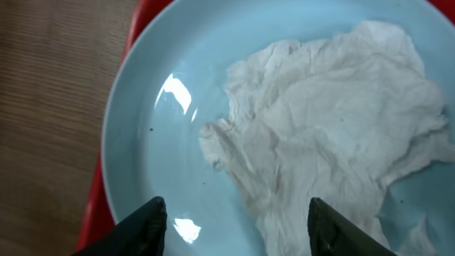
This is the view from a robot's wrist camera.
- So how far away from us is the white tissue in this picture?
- 12.3 cm.
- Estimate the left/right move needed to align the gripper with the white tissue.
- Right: 4.8 cm.
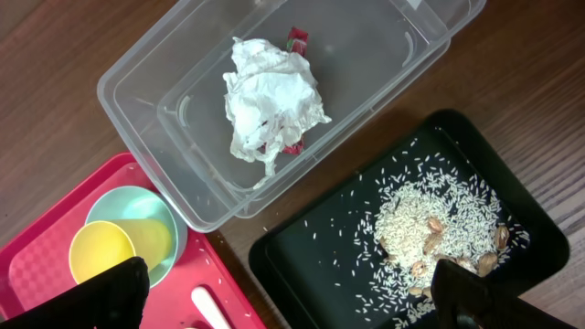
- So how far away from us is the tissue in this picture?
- 31.3 cm.
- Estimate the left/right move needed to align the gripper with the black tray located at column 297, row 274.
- Right: 0.8 cm.
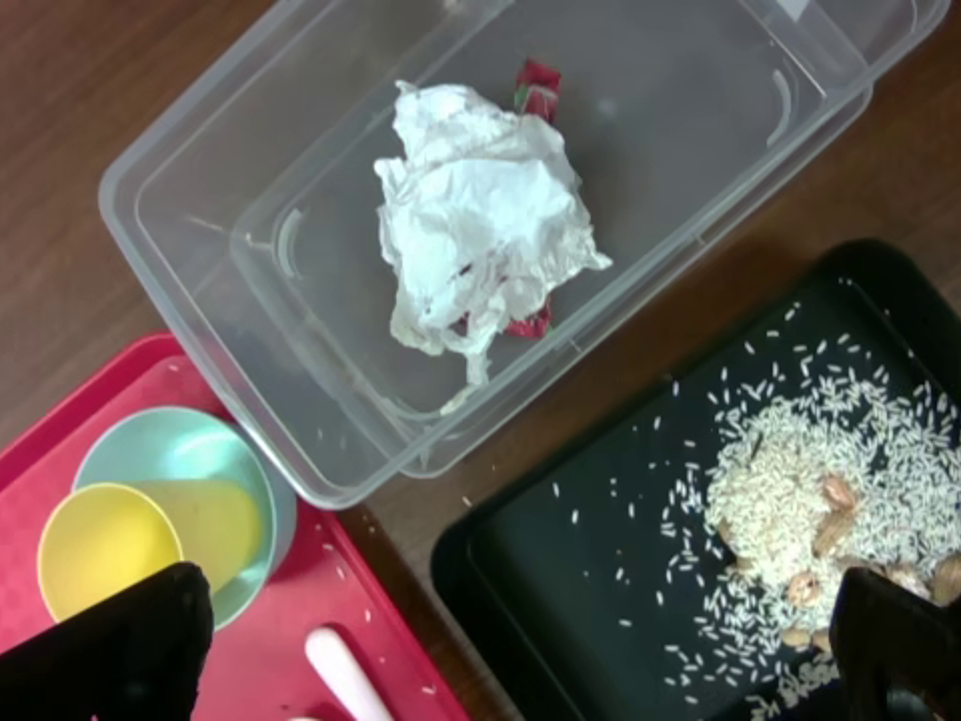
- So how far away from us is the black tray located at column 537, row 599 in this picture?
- 34.9 cm.
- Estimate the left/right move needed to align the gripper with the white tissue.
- Left: 2.0 cm.
